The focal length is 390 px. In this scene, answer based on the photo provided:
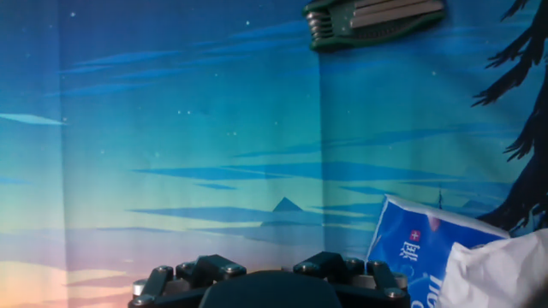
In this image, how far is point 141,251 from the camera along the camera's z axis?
32.7 centimetres

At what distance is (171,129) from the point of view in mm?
323

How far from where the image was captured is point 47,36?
0.319 metres

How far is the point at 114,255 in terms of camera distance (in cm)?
32.7

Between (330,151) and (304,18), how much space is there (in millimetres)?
112

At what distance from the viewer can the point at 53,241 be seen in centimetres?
32.6

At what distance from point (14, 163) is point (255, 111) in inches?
8.10

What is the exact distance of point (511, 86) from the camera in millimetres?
323

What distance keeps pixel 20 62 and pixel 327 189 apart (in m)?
0.276

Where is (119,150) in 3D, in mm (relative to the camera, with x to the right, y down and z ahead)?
(-131, 0, 323)

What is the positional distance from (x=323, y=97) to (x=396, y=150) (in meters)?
0.076

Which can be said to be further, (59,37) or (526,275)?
(59,37)

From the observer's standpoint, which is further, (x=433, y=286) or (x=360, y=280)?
(x=433, y=286)

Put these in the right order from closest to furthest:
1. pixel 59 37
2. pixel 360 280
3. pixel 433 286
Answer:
1. pixel 360 280
2. pixel 433 286
3. pixel 59 37

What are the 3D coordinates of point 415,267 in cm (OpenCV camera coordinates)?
(10.3, 8.7, 28.8)

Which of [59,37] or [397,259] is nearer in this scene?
[397,259]

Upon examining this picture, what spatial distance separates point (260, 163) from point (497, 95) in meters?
0.205

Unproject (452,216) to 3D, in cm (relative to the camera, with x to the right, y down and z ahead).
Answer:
(13.2, 5.0, 29.2)

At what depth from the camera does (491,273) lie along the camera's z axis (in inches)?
11.14

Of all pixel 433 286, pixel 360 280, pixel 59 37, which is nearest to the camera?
pixel 360 280

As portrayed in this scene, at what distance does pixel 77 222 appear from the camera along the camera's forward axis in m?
0.326

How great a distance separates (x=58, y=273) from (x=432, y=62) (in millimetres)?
359

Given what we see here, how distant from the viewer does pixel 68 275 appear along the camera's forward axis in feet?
1.074
